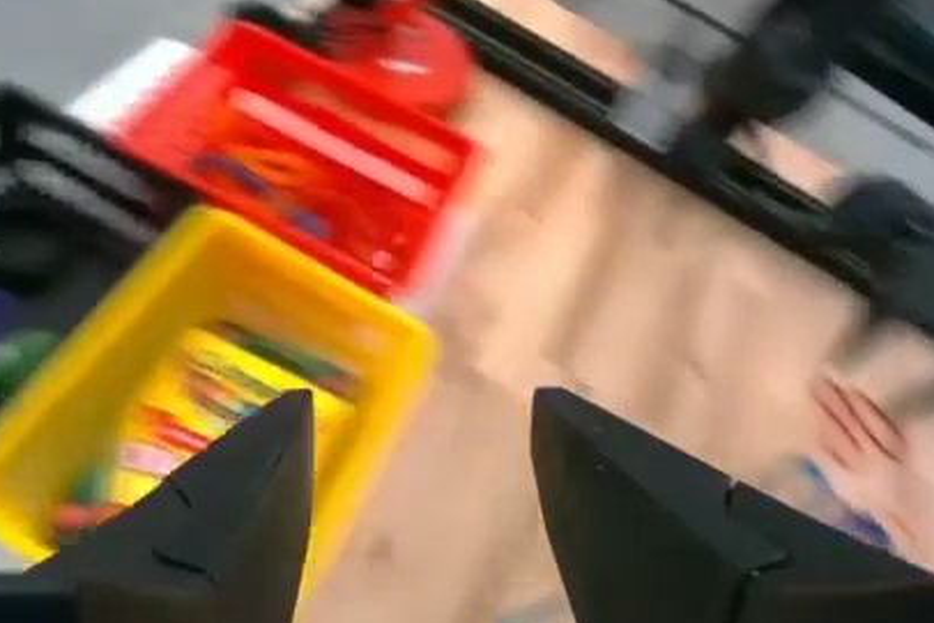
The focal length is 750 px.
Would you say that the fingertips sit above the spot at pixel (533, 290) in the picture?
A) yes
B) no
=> B
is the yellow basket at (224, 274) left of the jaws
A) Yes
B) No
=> A
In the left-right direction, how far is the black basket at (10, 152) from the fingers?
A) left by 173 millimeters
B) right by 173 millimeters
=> A
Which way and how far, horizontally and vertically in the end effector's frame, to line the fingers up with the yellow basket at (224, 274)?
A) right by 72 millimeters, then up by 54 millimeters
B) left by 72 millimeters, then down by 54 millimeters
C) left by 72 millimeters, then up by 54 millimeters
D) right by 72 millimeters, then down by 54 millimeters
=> B
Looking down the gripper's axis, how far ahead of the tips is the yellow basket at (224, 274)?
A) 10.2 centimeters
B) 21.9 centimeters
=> B
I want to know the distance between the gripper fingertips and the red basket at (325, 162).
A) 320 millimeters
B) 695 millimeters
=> A
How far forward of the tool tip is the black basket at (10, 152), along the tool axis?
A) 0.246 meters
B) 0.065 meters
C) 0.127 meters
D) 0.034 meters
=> A
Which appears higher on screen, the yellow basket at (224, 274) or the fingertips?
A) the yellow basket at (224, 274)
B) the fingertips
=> A
